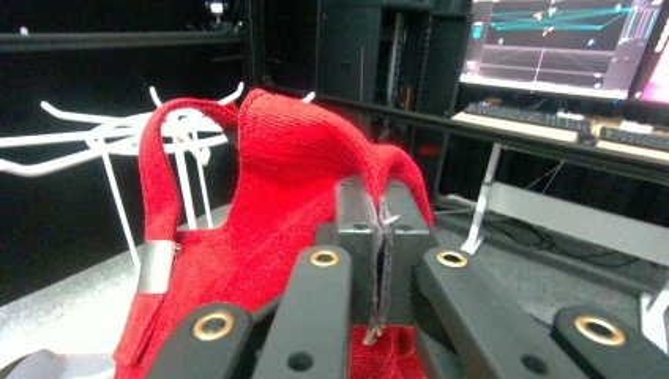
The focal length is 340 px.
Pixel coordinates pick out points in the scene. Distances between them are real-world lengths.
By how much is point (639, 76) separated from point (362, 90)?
1029 millimetres

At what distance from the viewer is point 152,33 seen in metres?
1.119

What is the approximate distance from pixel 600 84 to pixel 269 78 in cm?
131.0

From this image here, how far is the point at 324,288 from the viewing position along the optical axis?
0.064m

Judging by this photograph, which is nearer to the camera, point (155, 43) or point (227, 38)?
point (155, 43)

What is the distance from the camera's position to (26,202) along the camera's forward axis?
113.4cm

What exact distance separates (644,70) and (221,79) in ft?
5.320

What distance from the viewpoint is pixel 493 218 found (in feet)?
6.902

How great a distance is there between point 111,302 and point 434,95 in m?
1.857

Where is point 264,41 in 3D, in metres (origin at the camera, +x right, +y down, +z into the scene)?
(-0.295, -0.622, 1.447)

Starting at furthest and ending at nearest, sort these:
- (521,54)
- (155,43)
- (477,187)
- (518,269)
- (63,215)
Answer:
(477,187) → (518,269) → (521,54) → (63,215) → (155,43)

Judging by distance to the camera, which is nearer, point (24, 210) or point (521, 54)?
point (24, 210)

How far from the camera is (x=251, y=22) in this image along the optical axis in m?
1.377

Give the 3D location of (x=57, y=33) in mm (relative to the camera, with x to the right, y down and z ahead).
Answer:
(-817, -458, 1007)

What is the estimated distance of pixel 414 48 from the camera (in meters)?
1.972

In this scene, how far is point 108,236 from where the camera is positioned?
139.7cm

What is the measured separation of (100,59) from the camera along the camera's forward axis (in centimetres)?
114.0

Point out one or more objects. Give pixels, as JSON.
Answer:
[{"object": "red cap", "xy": [261, 237]}]
